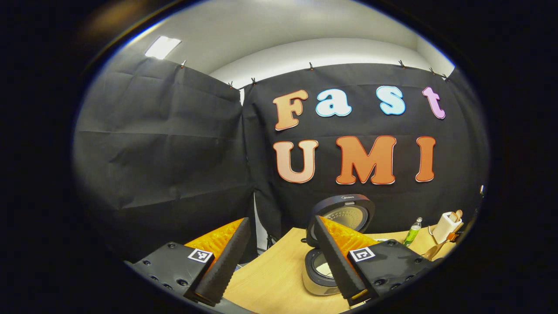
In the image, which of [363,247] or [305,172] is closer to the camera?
[363,247]

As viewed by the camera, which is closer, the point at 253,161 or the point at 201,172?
the point at 201,172

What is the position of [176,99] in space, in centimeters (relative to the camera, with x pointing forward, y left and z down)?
(61.5, 64.0, -42.1)

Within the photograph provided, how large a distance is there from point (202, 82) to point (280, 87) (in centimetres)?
63.9

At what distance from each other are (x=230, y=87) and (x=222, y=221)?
4.168 feet

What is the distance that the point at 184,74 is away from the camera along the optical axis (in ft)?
2.081

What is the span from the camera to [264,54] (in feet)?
3.782

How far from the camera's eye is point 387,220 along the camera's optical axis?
0.582 m

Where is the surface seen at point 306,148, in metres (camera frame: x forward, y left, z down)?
(0.878, -0.176, -0.082)

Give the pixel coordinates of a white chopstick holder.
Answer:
(445,226)

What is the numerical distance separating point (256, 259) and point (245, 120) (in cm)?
117.0

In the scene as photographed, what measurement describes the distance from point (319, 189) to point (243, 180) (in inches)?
23.12

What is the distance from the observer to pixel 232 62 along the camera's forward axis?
1.449 metres

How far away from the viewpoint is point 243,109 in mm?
1183

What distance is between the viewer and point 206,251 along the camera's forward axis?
0.071 metres

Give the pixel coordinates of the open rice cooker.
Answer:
(320, 272)

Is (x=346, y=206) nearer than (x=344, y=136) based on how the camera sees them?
Yes

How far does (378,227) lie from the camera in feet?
1.982

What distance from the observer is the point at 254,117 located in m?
1.138
